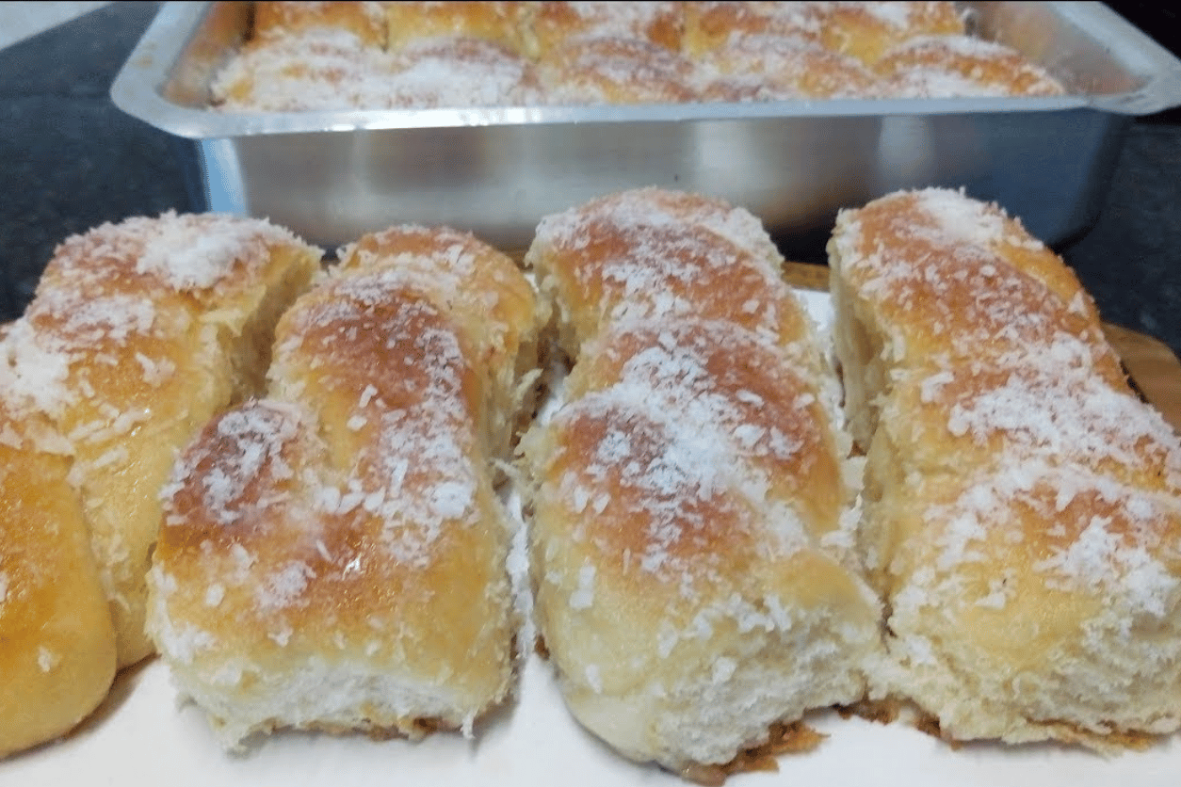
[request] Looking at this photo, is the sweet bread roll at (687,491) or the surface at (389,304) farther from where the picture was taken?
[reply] The surface at (389,304), I'd say.
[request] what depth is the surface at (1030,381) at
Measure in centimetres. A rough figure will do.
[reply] Somewhere near 30 cm.
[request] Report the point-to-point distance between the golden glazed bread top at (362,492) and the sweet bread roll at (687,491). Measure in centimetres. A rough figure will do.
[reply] About 6 cm apart.
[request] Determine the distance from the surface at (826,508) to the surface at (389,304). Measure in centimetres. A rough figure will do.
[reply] approx 10 cm
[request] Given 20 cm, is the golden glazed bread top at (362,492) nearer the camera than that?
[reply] no
